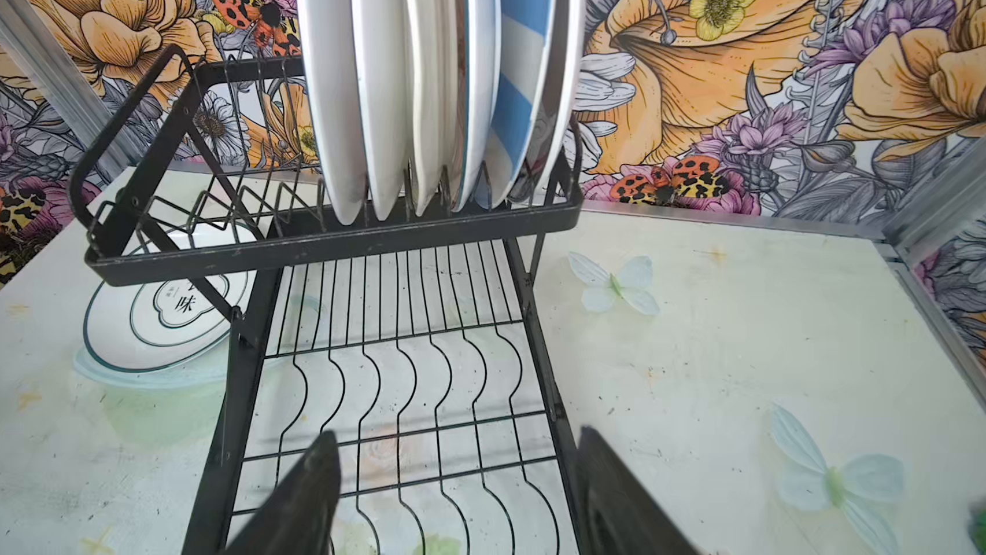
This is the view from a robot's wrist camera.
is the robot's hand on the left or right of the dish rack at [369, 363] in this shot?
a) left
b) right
b

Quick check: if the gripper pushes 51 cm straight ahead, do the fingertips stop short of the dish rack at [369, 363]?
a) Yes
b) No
b

